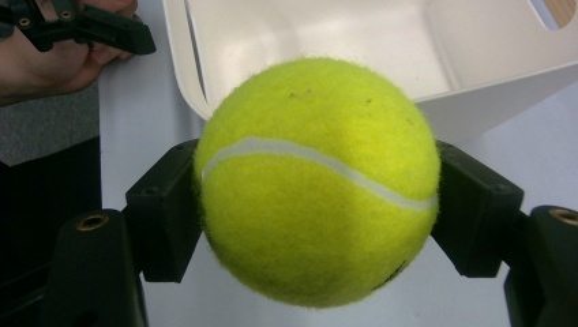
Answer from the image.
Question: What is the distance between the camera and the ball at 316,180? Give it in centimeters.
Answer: 6.0 centimeters

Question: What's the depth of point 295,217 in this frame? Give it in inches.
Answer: 2.4 inches

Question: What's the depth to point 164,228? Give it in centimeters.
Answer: 7.0 centimeters

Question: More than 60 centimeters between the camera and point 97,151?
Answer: No

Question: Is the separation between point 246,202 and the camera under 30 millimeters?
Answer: No

